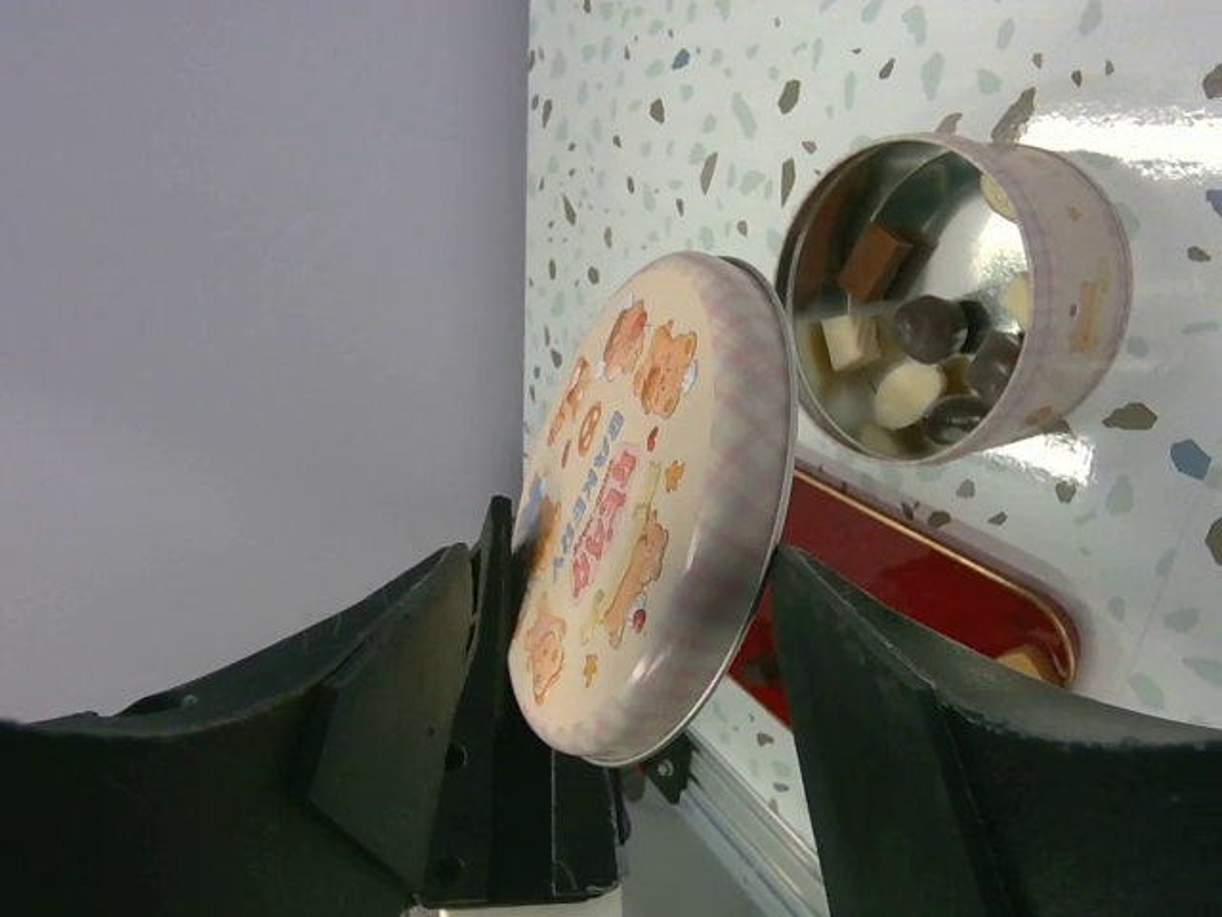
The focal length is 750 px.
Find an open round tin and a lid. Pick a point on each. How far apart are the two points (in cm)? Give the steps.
Open round tin: pixel (936, 308), depth: about 33.4 cm
Lid: pixel (650, 497), depth: about 16.6 cm
Offset in the image plane: about 15.4 cm
Depth offset = 33.4 - 16.6 = 16.8 cm
Straight-line distance = sqrt(offset in the image plane^2 + depth offset^2) = sqrt(15.4^2 + 16.8^2) = 22.8 cm
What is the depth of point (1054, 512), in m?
0.33
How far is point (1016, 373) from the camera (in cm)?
26.7
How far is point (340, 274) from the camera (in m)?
0.70
